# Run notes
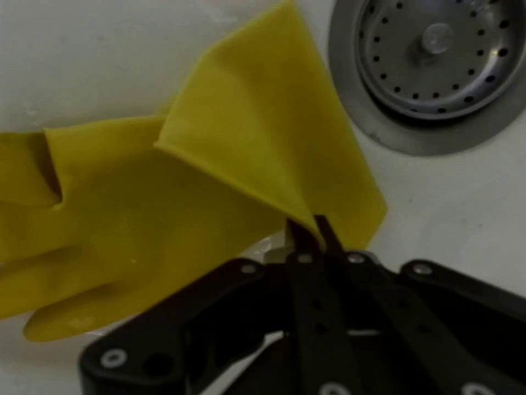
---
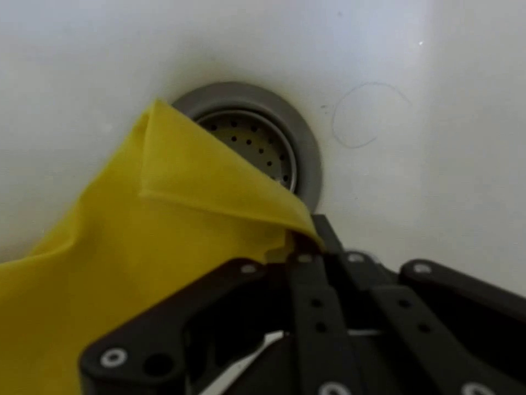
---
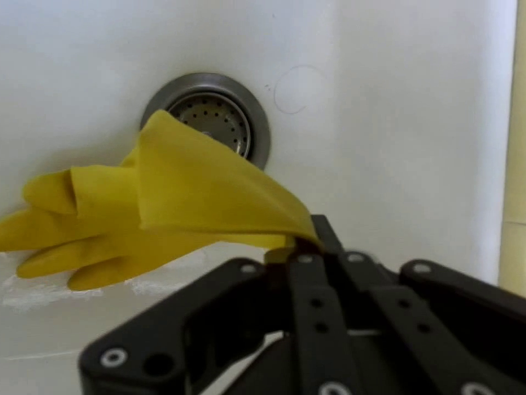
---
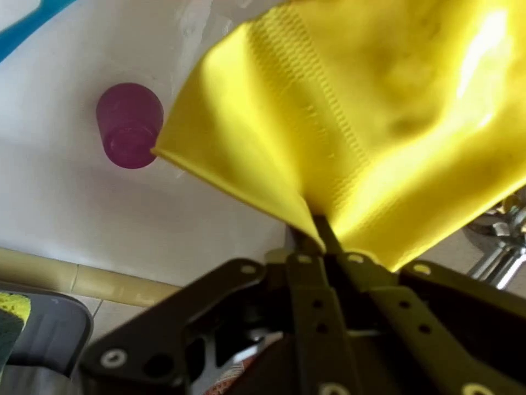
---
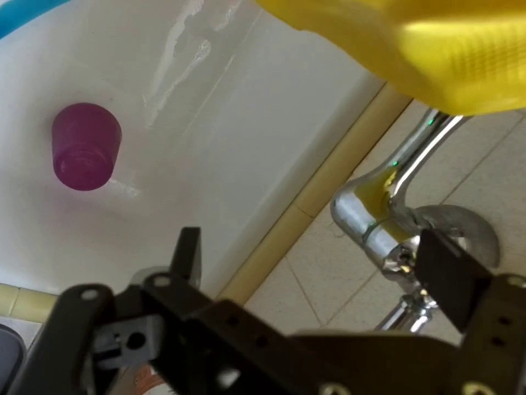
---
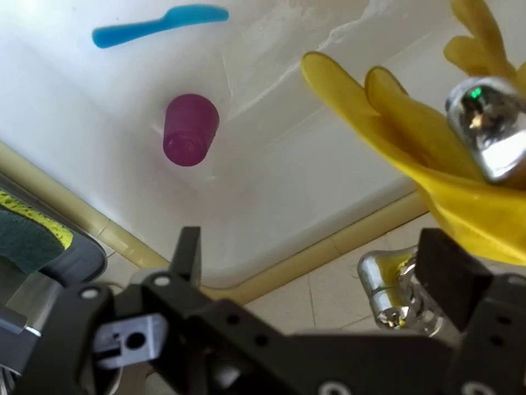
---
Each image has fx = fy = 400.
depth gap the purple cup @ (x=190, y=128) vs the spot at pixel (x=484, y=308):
404 millimetres
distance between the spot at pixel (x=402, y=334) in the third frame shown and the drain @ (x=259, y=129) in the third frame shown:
279 millimetres
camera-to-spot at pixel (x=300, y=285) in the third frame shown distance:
107 millimetres
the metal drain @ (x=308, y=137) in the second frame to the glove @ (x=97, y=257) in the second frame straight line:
142 millimetres
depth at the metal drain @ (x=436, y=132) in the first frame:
211 millimetres
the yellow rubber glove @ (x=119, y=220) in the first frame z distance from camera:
193 millimetres
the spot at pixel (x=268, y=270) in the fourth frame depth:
127 millimetres
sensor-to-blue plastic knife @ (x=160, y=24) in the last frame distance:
493 millimetres
